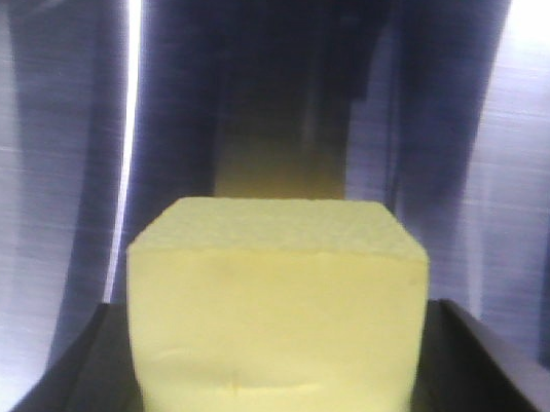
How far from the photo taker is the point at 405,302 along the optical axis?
8.3cm

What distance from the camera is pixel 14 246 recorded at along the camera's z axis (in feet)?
0.647

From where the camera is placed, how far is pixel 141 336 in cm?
8.4

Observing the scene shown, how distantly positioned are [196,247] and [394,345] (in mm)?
36

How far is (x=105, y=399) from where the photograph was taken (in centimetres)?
7.9

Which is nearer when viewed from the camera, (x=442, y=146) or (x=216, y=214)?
(x=216, y=214)

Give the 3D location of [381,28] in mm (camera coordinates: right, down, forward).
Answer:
(38, -64, 182)

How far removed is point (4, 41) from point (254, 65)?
9.1cm

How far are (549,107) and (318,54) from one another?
0.282 feet

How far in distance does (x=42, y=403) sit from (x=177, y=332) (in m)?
0.023

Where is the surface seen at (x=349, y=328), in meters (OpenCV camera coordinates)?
(0.012, 0.020, 0.082)

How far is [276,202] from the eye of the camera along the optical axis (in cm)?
11.2

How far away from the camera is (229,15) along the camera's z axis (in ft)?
0.597

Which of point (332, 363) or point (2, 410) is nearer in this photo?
point (332, 363)

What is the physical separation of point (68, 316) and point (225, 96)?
105 mm

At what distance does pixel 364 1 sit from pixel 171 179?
9.5 centimetres

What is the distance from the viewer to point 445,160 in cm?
18.9

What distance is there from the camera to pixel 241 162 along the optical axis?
0.624 ft

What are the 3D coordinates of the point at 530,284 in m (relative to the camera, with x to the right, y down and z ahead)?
(0.097, 0.030, 0.196)

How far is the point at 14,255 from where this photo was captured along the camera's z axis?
0.649 ft

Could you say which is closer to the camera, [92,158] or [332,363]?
[332,363]
